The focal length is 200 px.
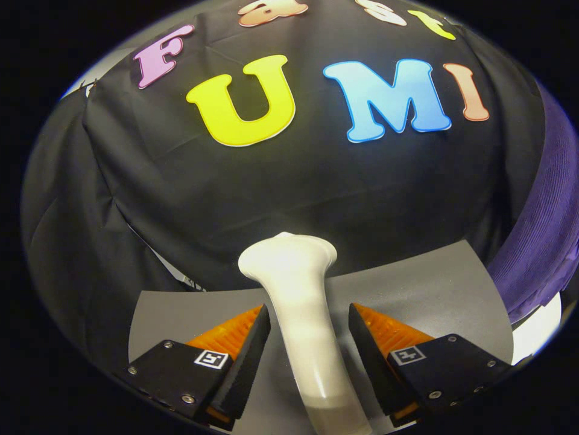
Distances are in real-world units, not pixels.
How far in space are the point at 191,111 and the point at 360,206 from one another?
625 millimetres

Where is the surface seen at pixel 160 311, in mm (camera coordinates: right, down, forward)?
(-218, 172, 239)

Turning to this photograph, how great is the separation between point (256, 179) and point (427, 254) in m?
0.488

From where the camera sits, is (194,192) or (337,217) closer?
(194,192)

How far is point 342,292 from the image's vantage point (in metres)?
0.199

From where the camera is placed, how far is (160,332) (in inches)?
8.00

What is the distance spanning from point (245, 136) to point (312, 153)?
19.2cm

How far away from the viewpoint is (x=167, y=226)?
62.4 cm

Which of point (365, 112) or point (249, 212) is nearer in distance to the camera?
point (365, 112)

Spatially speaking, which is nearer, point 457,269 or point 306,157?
point 457,269

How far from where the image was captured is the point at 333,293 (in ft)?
0.658

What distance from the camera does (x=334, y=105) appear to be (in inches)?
17.37

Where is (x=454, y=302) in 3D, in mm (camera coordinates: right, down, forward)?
(171, 101, 133)

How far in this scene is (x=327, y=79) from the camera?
395 millimetres

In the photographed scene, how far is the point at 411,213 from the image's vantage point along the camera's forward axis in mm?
612

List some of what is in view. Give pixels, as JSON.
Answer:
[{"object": "garment steamer", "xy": [300, 302]}]

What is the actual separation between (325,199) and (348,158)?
161 mm

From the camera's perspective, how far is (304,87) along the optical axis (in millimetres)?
413
